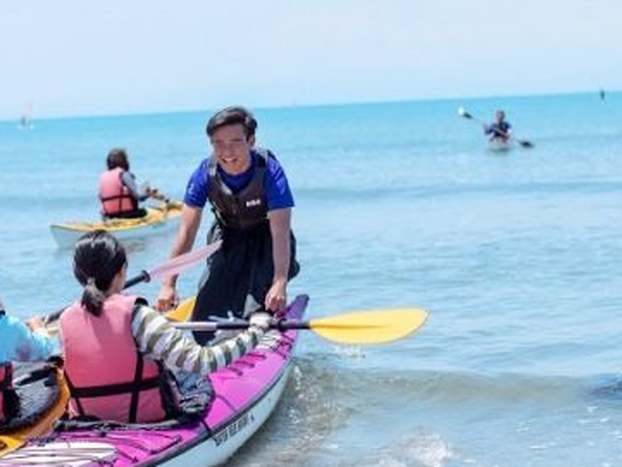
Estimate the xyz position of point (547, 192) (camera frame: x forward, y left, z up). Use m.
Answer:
(29.22, -5.51, 0.98)

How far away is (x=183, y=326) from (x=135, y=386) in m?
0.73

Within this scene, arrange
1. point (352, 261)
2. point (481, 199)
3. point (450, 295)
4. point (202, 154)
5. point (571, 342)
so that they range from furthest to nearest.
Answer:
point (202, 154) → point (481, 199) → point (352, 261) → point (450, 295) → point (571, 342)

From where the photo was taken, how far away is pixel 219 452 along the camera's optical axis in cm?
760

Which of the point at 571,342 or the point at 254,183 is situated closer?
the point at 254,183

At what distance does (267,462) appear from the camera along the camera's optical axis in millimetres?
7923

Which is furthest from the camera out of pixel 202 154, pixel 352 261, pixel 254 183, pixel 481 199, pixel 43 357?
pixel 202 154

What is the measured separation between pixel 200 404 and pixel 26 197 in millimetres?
32617

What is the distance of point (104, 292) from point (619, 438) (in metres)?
3.76

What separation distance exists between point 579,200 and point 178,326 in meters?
20.4

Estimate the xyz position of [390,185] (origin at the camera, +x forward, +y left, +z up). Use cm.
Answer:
(3588, -228, 140)

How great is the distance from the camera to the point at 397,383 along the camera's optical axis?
10177 mm

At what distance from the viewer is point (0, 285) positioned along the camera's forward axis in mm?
18242

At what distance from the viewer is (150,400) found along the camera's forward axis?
7.03m

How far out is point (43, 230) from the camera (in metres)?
27.0

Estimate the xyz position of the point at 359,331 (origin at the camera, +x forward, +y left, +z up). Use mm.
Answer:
(8572, -329, -676)

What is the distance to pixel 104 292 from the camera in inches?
256

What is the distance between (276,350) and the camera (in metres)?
9.16

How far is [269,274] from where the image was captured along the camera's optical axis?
8746mm

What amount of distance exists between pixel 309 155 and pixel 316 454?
176 ft

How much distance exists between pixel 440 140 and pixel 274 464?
61.0 meters

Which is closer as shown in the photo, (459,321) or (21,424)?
(21,424)

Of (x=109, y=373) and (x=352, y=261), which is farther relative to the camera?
(x=352, y=261)
